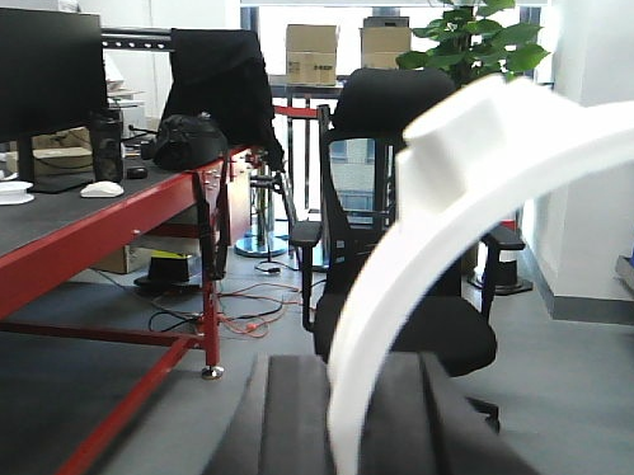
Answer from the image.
Say how much deeper point x=573, y=60 sits than point x=59, y=17. Give it in centimetres.
83
If you measured from the camera, would point x=606, y=70 or point x=498, y=1 be closer?
point x=606, y=70
Distance from point x=573, y=60 to point x=606, y=70, in centimetres?
20
What's the length of the vector from point x=498, y=1 to point x=59, y=17, in centimetres?
200
Using depth, how far is point x=592, y=441 from point x=42, y=103, in centimetres?
183
point x=592, y=441 vs point x=555, y=356, which is further away
point x=555, y=356
Tell me the distance from the viewpoint to point x=42, y=103. Give it in centimetres.
166
